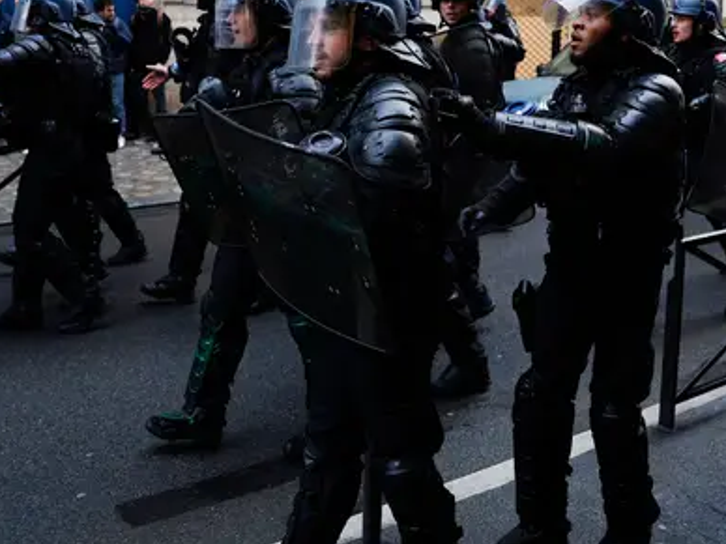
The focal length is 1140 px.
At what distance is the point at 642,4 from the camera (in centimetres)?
338

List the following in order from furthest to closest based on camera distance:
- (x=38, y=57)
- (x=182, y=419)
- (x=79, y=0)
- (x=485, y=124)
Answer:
1. (x=79, y=0)
2. (x=38, y=57)
3. (x=182, y=419)
4. (x=485, y=124)

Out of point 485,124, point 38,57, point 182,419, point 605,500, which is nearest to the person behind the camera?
point 485,124

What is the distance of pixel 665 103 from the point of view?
3.21 m

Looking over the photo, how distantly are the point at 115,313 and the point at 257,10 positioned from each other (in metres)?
2.56

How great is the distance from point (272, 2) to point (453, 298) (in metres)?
1.47

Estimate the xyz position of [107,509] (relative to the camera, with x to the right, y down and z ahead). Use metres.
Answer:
(-0.91, 0.84, 4.03)

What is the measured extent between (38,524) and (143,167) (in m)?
8.59

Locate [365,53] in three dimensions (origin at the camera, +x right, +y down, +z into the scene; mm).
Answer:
(7, -563, 2928)

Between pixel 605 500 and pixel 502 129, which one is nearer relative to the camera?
pixel 502 129

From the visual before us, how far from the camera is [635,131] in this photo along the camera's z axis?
314 cm

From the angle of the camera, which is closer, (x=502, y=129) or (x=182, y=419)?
(x=502, y=129)

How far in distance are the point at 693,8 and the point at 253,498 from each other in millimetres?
4111

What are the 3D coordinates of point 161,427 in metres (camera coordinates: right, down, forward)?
(-0.80, 0.62, 4.53)

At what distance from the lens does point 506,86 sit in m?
12.2

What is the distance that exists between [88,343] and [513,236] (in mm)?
4114

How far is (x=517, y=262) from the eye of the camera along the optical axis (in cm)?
818

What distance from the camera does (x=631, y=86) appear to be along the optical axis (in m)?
3.26

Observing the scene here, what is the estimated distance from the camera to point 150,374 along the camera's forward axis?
18.1 ft

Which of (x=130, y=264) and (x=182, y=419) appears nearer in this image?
(x=182, y=419)

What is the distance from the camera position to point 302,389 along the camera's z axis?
5397 millimetres

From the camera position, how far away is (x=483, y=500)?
13.6 feet

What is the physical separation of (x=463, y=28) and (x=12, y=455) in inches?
150
